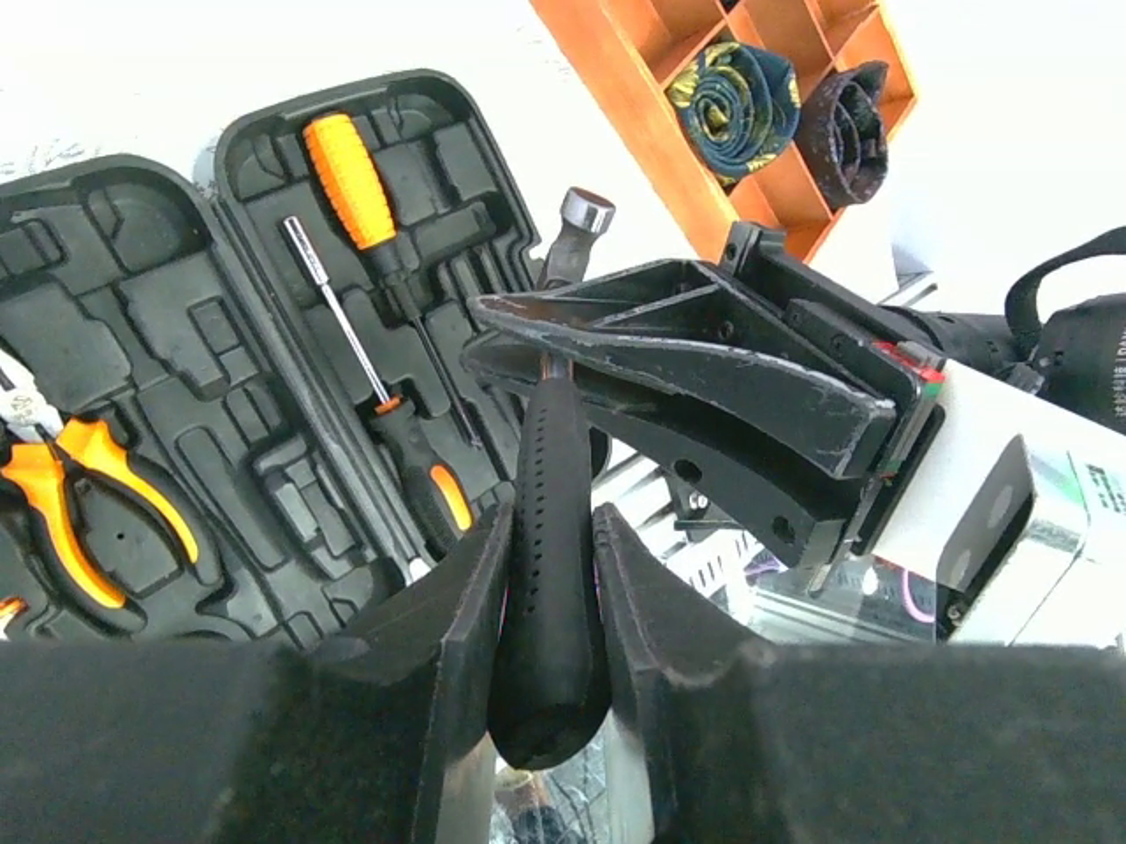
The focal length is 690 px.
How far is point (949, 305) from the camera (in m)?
0.71
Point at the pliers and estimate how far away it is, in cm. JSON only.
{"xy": [57, 449], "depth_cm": 27.6}
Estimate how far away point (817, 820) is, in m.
0.04
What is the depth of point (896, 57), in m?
0.56
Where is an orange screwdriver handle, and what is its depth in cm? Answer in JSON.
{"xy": [342, 159], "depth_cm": 32.7}
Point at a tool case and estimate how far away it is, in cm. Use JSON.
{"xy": [162, 312], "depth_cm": 29.2}
